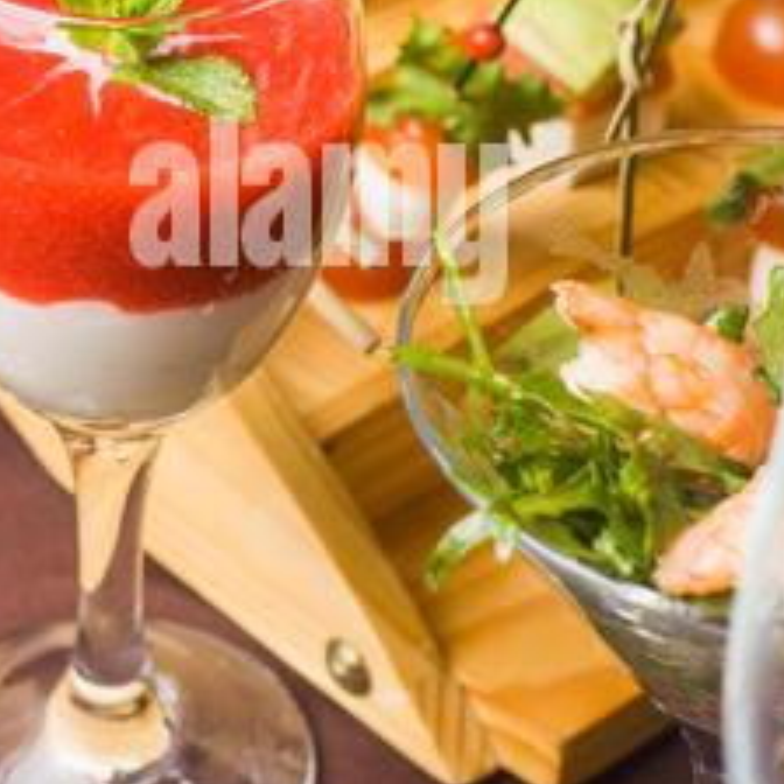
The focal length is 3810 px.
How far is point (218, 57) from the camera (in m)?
0.53
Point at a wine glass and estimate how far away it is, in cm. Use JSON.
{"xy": [120, 295], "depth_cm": 54.2}
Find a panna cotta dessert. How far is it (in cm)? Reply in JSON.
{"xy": [113, 169], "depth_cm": 53.0}
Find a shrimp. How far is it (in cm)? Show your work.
Pixel: (666, 369)
Edge pixels: (554, 292), (771, 432)
Size in pixels = sqrt((771 - 554)^2 + (432 - 292)^2) = 258 px
Real size: about 3.5 cm
Distance = focal length * real size / size in pixels = 3810 * 3.5 / 258 = 51.7 cm
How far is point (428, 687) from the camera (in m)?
0.62
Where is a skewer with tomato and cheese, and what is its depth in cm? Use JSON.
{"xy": [432, 145], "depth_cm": 64.0}
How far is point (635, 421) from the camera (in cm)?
51.9
